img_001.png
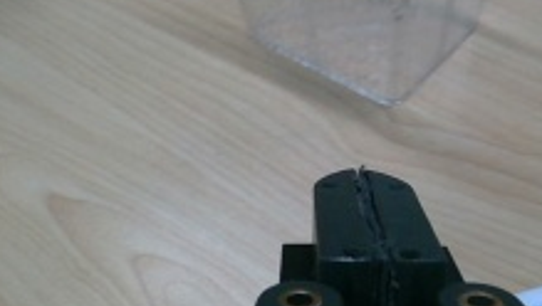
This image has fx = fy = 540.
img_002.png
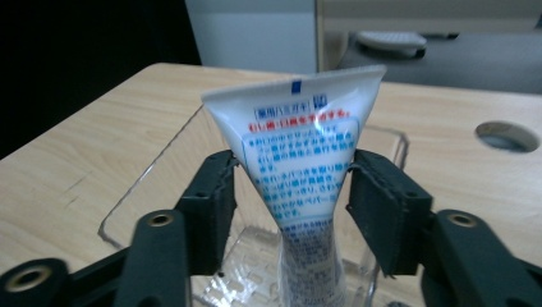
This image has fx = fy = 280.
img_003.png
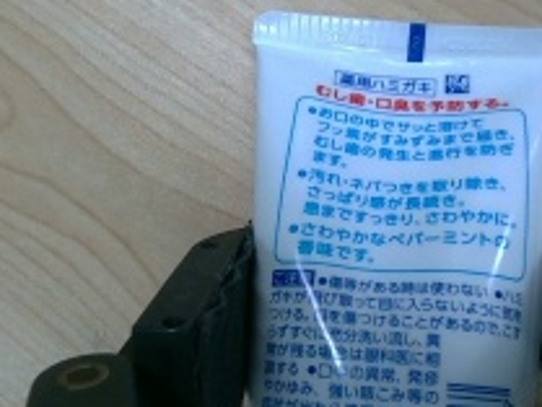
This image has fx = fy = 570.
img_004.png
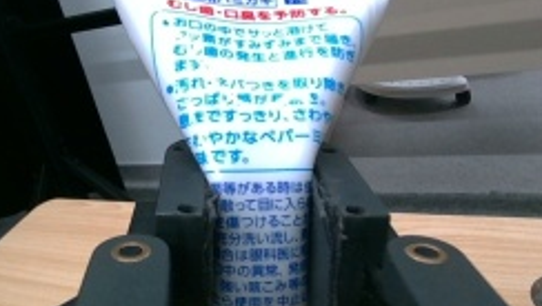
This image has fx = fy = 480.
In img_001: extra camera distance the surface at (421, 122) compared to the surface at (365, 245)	15.8 cm.
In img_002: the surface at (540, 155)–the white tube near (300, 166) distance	27.6 cm.
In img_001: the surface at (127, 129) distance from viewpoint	26.4 cm.
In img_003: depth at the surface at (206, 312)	7.0 cm.
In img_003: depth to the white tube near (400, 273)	8.5 cm.
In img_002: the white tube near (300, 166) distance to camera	8.7 cm.
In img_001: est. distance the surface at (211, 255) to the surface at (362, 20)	11.3 cm.
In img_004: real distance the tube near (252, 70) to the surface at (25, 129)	148.5 cm.
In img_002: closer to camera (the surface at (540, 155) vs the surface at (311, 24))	The surface at (540, 155).
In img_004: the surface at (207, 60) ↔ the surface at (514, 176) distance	143.8 cm.
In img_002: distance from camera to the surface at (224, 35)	142.8 cm.
